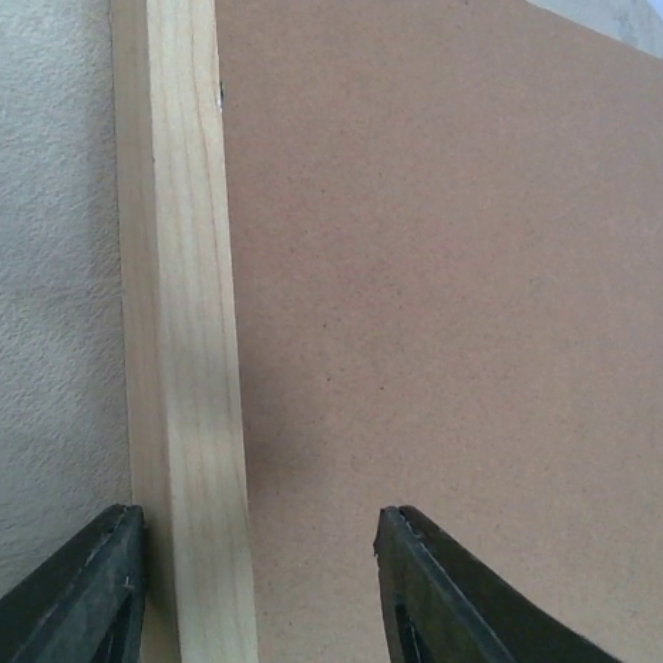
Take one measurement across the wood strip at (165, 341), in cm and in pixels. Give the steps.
Physical size ≈ 2.1 cm
Opposite edges: (125, 344), (235, 337)
Size in the image = √((235 - 125)² + (344 - 337)²) = 110 px
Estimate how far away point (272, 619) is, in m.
0.112
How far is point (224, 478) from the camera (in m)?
0.091
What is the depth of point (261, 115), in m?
0.127
